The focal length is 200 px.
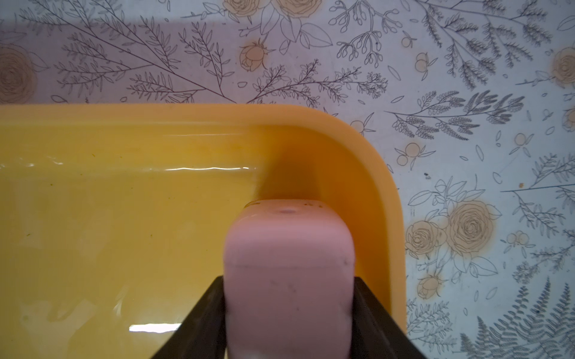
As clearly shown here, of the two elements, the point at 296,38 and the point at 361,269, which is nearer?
the point at 361,269

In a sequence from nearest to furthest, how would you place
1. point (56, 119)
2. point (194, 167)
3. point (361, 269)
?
point (56, 119) → point (361, 269) → point (194, 167)

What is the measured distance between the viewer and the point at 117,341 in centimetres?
15.7

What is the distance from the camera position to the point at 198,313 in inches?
2.86

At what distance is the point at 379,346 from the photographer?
0.219 ft

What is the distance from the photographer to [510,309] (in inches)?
6.73

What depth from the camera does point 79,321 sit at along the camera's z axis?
0.505 ft

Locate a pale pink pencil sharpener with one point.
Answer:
[289,264]

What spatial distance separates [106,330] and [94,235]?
0.233 feet

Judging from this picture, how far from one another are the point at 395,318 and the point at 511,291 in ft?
0.549

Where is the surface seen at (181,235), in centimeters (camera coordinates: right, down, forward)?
(-7.7, 4.2, 15.2)

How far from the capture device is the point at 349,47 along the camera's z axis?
15.1 cm

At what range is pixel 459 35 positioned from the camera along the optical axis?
154mm

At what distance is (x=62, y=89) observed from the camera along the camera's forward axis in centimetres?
14.5

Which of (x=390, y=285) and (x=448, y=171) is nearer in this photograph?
(x=390, y=285)

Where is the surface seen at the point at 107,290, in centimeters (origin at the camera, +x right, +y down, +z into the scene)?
(-13.4, 8.1, 15.3)

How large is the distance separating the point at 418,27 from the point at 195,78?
0.172 metres

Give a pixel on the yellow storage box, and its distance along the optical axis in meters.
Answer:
[386, 199], 0.085 meters

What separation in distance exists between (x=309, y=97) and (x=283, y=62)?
0.031m
